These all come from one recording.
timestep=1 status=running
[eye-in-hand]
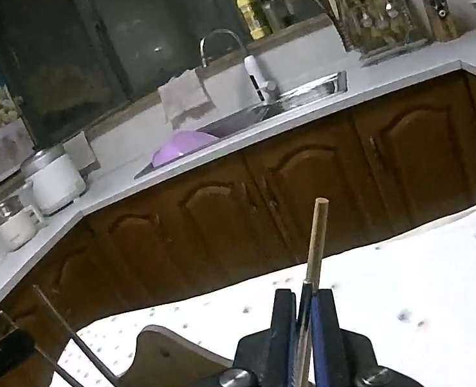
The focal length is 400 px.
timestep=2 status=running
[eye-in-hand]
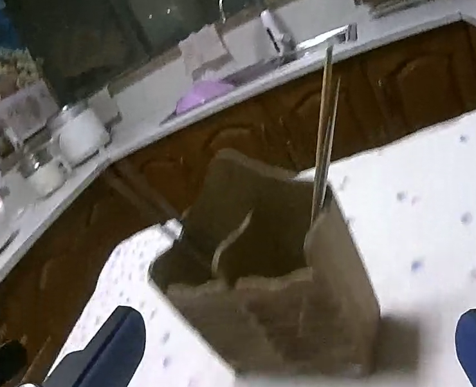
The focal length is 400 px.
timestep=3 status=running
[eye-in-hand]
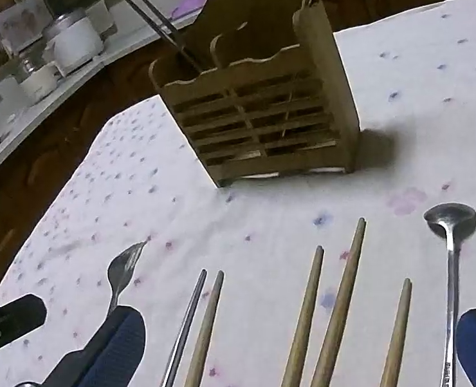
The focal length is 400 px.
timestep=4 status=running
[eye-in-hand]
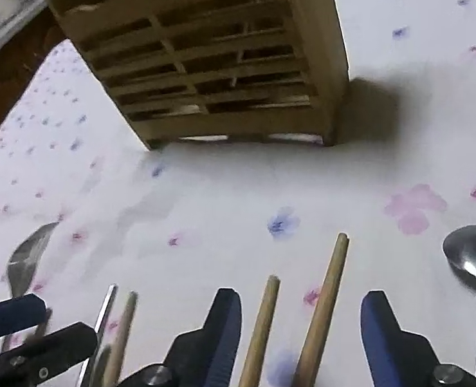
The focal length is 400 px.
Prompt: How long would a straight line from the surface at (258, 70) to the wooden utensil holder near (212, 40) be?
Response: 28 millimeters

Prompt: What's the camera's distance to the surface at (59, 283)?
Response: 229 millimeters

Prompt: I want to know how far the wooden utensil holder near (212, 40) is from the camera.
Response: 191 millimeters

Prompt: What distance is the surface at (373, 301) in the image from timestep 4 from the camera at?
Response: 110 millimeters

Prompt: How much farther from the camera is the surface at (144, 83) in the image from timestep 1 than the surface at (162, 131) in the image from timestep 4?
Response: 1690 millimeters

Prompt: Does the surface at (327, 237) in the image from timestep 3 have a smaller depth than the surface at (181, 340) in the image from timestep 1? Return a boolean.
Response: false

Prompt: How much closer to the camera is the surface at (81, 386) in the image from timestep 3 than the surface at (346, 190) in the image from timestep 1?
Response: 1106 millimeters

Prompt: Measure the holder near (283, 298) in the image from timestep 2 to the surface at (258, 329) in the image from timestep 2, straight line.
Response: 52 millimeters

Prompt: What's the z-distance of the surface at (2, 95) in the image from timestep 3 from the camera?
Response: 1627 millimeters

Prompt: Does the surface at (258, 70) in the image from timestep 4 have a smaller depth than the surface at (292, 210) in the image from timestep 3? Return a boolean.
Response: true

